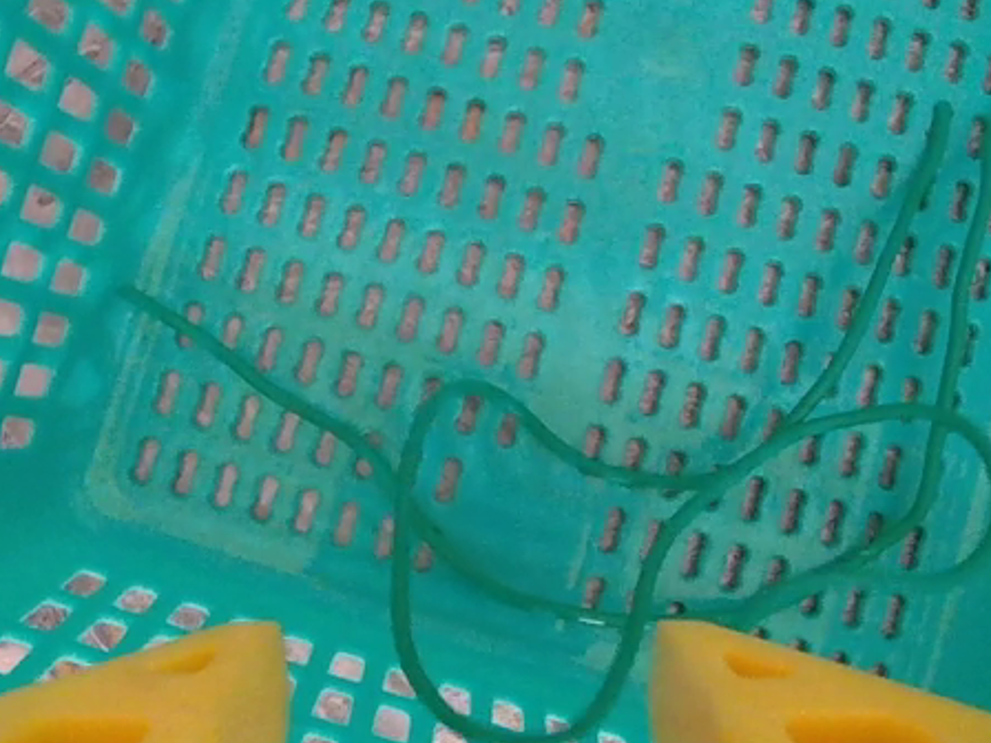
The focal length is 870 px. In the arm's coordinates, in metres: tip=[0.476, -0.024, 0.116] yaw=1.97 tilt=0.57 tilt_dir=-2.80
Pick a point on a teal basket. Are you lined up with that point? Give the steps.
Teal basket: pixel (545, 105)
Going straight down, the gripper lands at: (455, 565)
Error right in the image ≈ 0.021 m
Error up in the image ≈ 0.099 m
Image right, in the arm's axes = (cos(yaw), sin(yaw)) = (cos(1.97), sin(1.97)) = (-0.389, 0.921)
Image up, in the arm's axes = (-sin(yaw), cos(yaw)) = (-0.921, -0.389)
Move = error right * image right + error up * image up = 0.021 * (-0.389, 0.921) + 0.099 * (-0.921, -0.389) = (-0.099, -0.019) m
Goal = tip + move = (0.476, -0.024) + (-0.099, -0.019) = (0.377, -0.043) m
Distance to move = sqrt((-0.099)^2 + (-0.019)^2) = 0.101 m
Lined up (within 0.02 m)? 0.101 >= 0.02, so no
